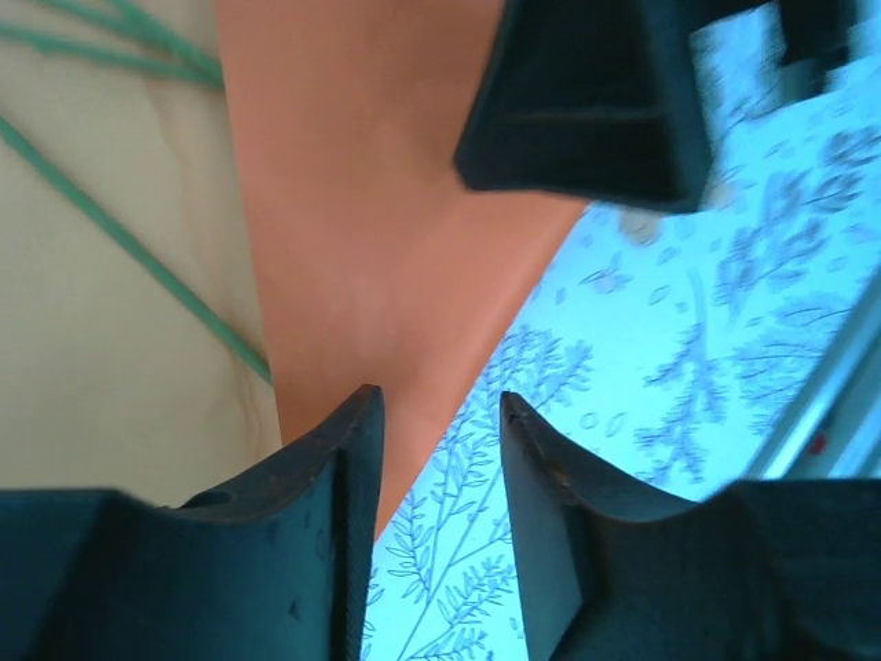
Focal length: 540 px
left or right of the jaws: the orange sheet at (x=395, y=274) The orange sheet at (x=395, y=274)? left.
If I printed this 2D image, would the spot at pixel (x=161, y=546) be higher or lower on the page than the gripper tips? In the 2D image, the spot at pixel (x=161, y=546) appears lower than the gripper tips.
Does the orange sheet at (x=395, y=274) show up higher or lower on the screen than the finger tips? The orange sheet at (x=395, y=274) is higher in the picture.
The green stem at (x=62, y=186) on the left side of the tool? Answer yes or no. yes
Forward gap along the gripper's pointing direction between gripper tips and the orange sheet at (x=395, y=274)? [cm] Approx. 6.8 cm.
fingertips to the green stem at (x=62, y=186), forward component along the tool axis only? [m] Around 0.081 m forward.
